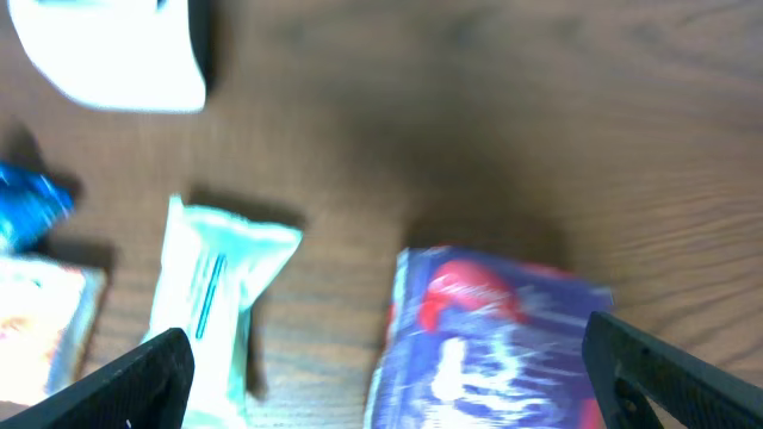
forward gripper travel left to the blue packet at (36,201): 138 mm
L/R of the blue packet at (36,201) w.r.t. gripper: Left
